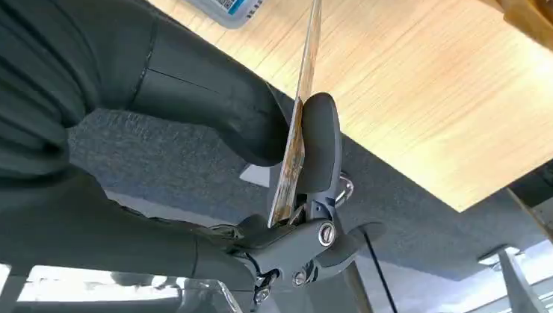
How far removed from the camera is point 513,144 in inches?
15.45

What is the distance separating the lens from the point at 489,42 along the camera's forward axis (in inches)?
10.75

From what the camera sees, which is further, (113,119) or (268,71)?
(113,119)

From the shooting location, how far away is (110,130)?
1.231 metres

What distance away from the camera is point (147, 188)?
59.14 inches

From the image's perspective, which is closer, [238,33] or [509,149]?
[238,33]

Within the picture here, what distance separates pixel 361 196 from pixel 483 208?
3.991 ft

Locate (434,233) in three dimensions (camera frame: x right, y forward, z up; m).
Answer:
(1.296, 2.560, -0.631)

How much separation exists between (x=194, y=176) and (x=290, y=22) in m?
1.327

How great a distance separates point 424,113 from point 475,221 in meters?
2.738

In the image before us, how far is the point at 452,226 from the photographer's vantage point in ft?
8.307

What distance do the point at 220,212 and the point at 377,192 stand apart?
921 mm

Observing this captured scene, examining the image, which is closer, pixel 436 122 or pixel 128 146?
pixel 436 122

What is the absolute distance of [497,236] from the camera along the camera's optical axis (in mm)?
2932

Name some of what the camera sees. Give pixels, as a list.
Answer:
- thin card (287,175)

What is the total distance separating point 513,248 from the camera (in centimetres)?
328.3

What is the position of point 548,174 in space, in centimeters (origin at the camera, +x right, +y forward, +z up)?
(148.5, 166.8, -9.7)

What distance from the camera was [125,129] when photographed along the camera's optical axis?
123.8 cm
